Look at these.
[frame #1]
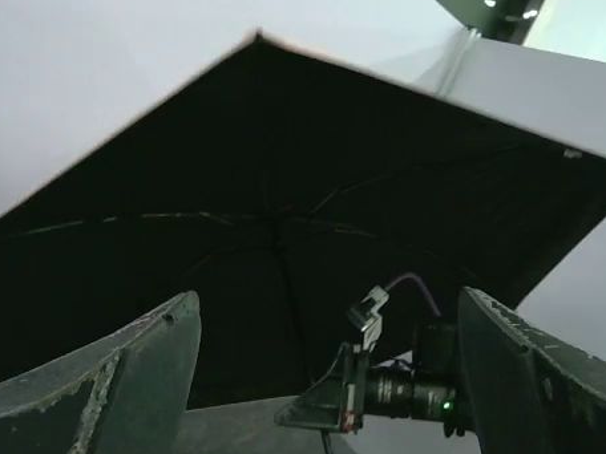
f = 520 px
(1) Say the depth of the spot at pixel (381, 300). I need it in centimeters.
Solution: 64.7 centimetres
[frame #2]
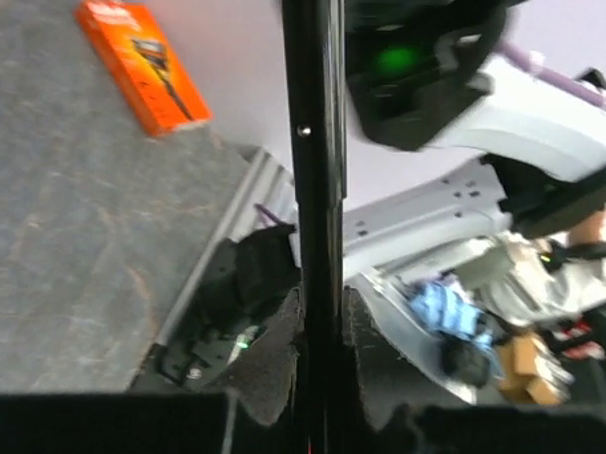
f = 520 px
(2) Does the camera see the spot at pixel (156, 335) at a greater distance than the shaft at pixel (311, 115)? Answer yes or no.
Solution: yes
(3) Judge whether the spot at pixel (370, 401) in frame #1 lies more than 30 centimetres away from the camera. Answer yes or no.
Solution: yes
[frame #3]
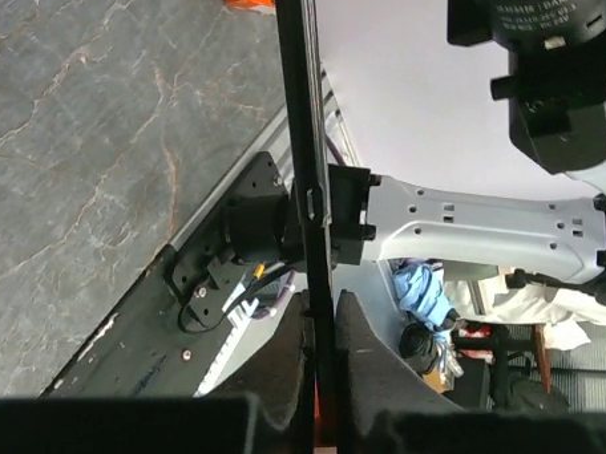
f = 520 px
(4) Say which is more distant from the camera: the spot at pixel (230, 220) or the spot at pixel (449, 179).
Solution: the spot at pixel (449, 179)
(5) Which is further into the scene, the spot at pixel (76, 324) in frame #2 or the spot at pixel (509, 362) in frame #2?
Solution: the spot at pixel (509, 362) in frame #2
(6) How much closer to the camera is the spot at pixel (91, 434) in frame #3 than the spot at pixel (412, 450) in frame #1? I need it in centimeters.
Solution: 102.6 centimetres
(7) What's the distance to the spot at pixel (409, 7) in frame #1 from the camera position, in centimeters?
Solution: 108.0 centimetres
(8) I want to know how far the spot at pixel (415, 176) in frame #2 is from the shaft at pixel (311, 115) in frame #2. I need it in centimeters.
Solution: 74.8 centimetres
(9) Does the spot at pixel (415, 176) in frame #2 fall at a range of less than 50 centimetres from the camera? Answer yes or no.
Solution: no
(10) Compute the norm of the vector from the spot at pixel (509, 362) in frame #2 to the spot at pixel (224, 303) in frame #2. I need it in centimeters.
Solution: 268.2 centimetres
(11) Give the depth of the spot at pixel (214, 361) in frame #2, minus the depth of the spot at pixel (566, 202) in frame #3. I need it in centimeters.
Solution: 12.4 centimetres
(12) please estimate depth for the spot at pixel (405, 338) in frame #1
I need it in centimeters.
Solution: 71.9 centimetres
